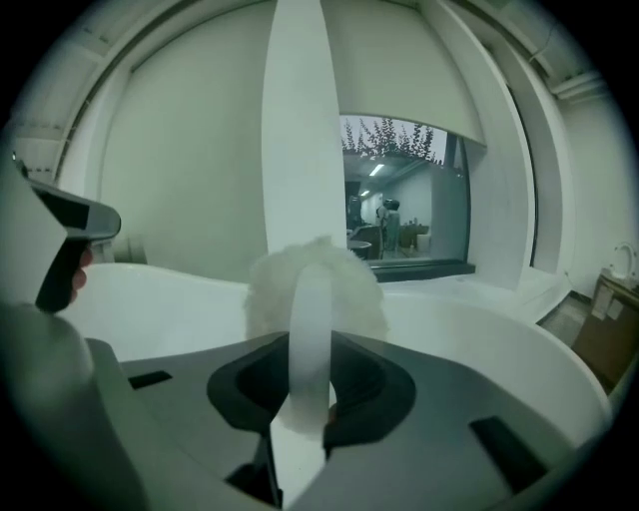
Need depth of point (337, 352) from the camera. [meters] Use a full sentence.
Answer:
Point (337, 352) is at a depth of 0.084m.
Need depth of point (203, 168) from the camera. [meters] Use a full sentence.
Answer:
Point (203, 168) is at a depth of 0.497m.
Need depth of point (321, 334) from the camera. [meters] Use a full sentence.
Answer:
Point (321, 334) is at a depth of 0.094m.
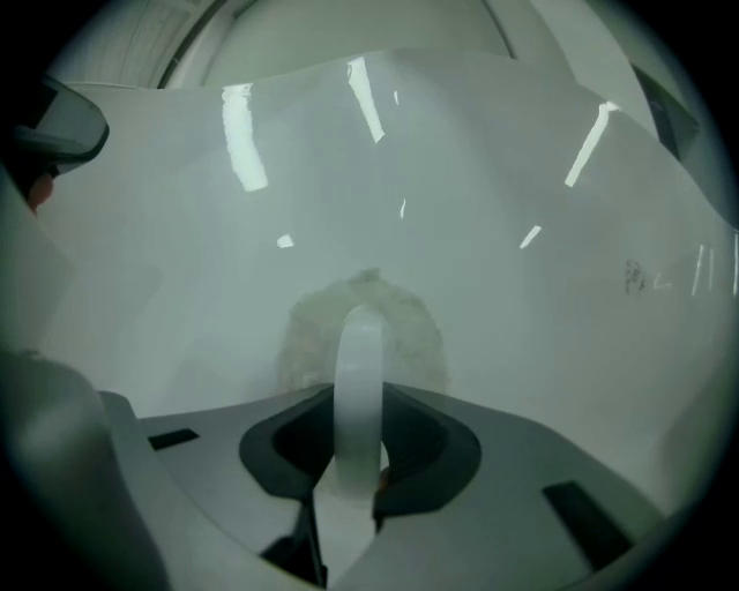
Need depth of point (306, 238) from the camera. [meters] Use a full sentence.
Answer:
Point (306, 238) is at a depth of 0.136m.
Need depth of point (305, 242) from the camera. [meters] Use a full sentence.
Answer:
Point (305, 242) is at a depth of 0.136m.
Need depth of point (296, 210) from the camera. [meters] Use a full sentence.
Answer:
Point (296, 210) is at a depth of 0.134m.
